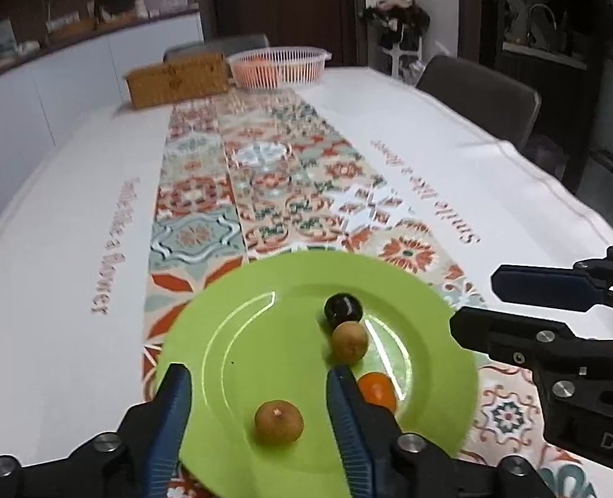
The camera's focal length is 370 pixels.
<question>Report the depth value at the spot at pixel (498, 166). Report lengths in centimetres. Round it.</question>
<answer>52 cm</answer>
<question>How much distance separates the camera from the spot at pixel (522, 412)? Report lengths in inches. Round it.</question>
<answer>8 in</answer>
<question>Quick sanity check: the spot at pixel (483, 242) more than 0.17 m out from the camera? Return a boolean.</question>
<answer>True</answer>
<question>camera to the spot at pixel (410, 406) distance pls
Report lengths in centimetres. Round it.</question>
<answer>22 cm</answer>
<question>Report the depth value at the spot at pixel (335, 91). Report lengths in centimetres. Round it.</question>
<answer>83 cm</answer>
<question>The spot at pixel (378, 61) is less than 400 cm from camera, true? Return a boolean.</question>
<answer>True</answer>
